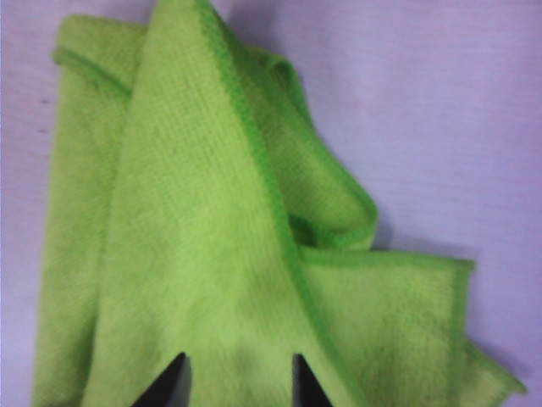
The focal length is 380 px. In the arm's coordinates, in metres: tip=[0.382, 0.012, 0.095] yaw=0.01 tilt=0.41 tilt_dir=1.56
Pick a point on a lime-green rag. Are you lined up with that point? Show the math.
Lime-green rag: pixel (212, 254)
Where the gripper would land: (250, 300)
Gap right in the image ≈ -0.014 m
Gap up in the image ≈ 0.016 m
Image right, in the arm's axes = (cos(yaw), sin(yaw)) = (cos(0.01), sin(0.01)) = (1.000, 0.010)
Image up, in the arm's axes = (-sin(yaw), cos(yaw)) = (-0.010, 1.000)
Move = gap right × image right + gap up × image up = -0.014 × (1.000, 0.010) + 0.016 × (-0.010, 1.000) = (-0.014, 0.016) m
Target = tip + move = (0.382, 0.012) + (-0.014, 0.016) = (0.368, 0.028) m
Length of the move = √((-0.014)² + 0.016²) = 0.021 m
Lined up (within 0.02 m)? 0.021 ≥ 0.02, so no
